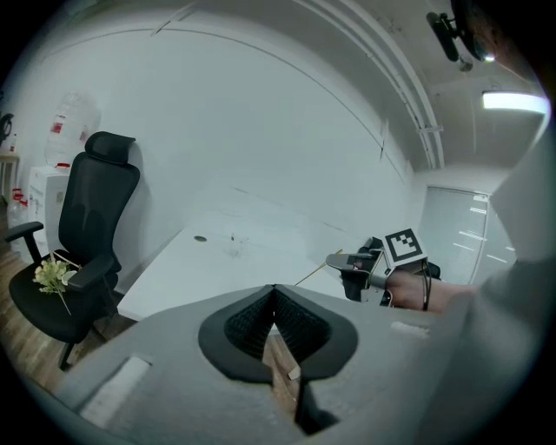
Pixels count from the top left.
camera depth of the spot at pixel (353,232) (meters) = 1.23
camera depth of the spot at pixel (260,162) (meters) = 0.77
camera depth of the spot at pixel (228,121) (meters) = 0.65
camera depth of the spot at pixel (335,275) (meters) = 1.28
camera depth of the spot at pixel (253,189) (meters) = 0.79
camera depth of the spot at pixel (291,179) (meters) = 0.87
